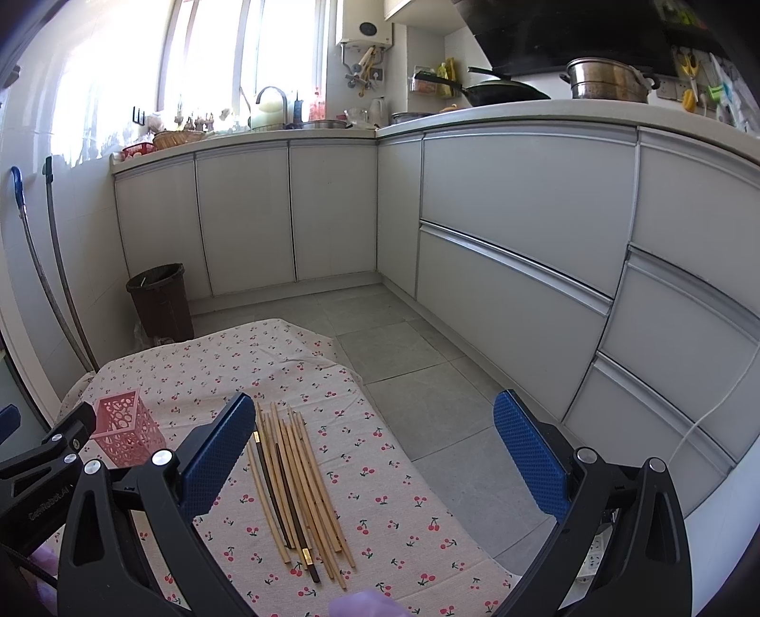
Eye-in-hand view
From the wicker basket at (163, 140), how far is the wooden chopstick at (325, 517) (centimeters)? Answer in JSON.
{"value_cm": 145.5}

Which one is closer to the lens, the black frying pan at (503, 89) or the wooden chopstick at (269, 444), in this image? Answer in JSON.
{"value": "wooden chopstick"}

